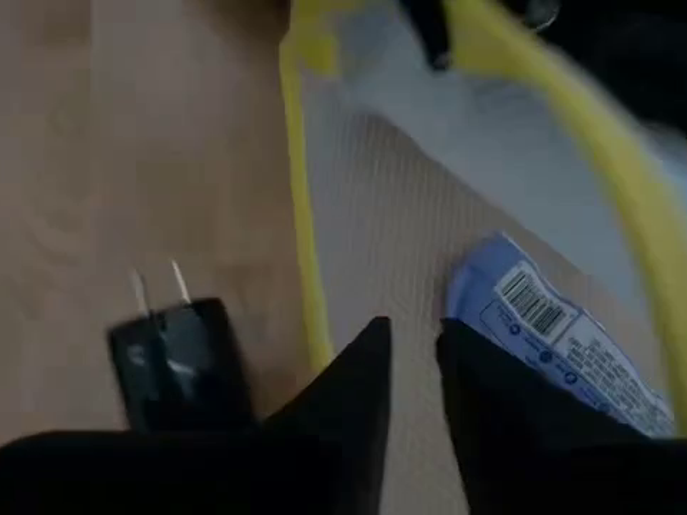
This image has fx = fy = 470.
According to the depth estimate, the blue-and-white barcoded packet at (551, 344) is 17.1 centimetres from the camera.
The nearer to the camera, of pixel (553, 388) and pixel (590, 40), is pixel (553, 388).
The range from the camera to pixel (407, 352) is 16.4 centimetres.
